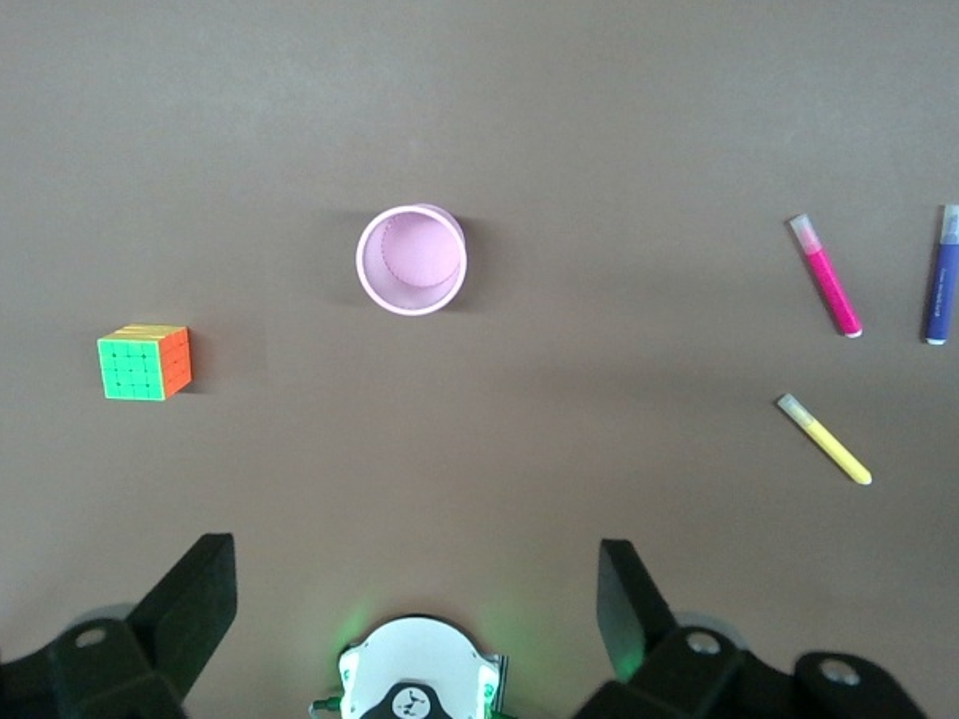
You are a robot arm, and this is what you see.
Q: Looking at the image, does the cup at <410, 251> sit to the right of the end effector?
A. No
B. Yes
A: A
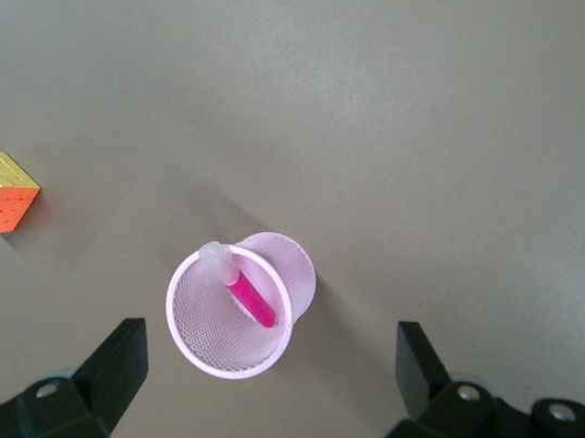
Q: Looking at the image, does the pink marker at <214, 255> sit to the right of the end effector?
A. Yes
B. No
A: B
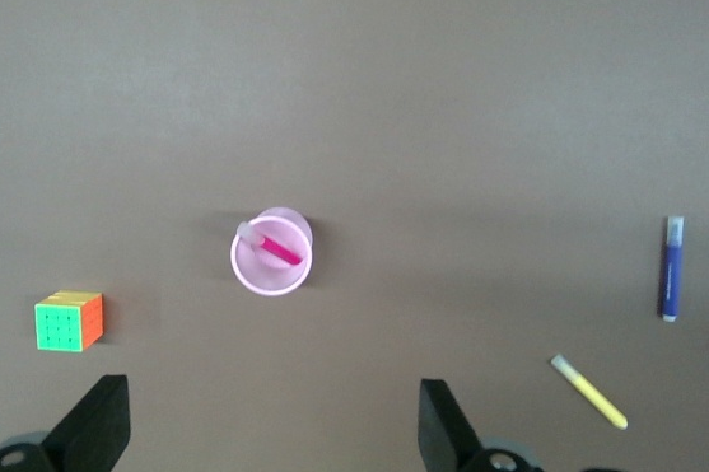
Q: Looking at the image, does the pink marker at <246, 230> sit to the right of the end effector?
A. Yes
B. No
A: B
